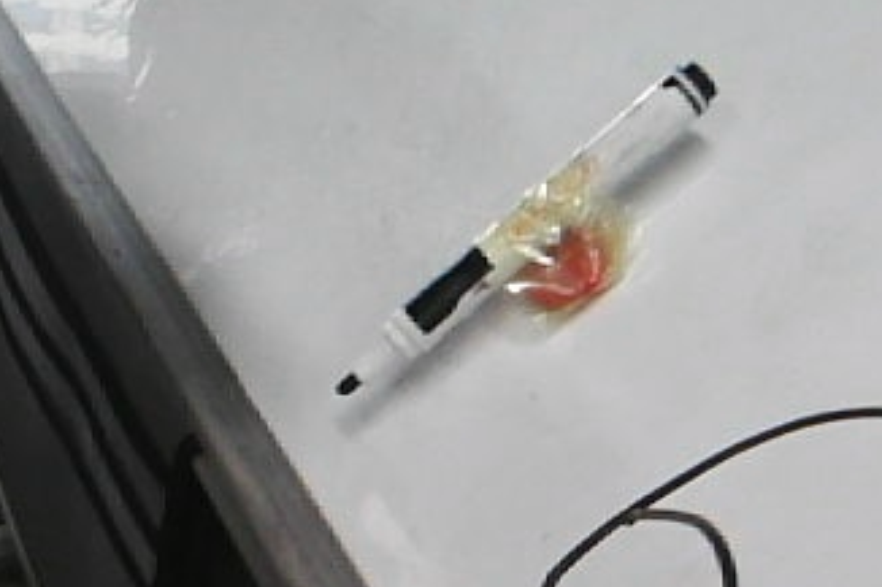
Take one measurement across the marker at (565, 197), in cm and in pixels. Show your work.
Actual size ~ 14.6 cm
Opposite edges: (342, 393), (706, 74)
Size in pixels = sqrt((706 - 342)**2 + (393 - 74)**2) = 484 px
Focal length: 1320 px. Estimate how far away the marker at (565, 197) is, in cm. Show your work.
Distance from the camera = focal length * actual size / size in pixels = 1320 * 14.6 / 484 = 39.8 cm
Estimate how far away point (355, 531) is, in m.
0.376
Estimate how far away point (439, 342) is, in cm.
40.1
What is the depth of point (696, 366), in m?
0.358
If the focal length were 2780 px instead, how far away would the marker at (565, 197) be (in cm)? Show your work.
Distance from the camera = focal length * actual size / size in pixels = 2780 * 14.6 / 484 = 83.9 cm
